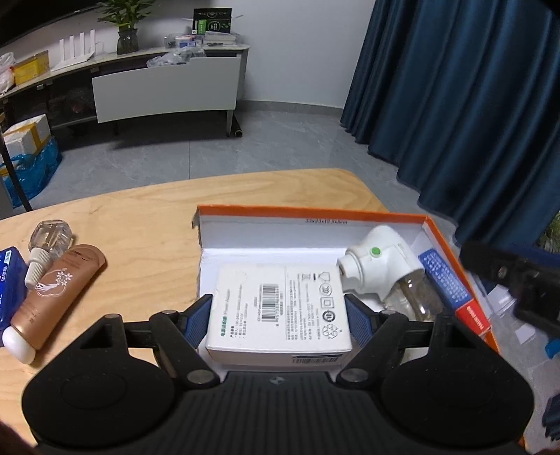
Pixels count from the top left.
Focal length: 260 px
Input: I'm checking: the surface at (112, 140) further than 0.5 m from the camera?
Output: Yes
Input: So how far away from us is the surface at (197, 313) in this picture (meters)?
Output: 0.114
Input: What distance is there between the surface at (271, 197) and the surface at (172, 73) (meters)?
Output: 0.850
Input: Who is nearer to the camera, the surface at (446, 258) or the surface at (271, 197)?
Output: surface at (446, 258)
Input: Hey, which is nearer the camera, the surface at (226, 81) or the surface at (355, 154)?
Output: surface at (226, 81)
Input: Give the depth of the surface at (172, 73) relative to the camera. Answer in meters.
Output: 0.782
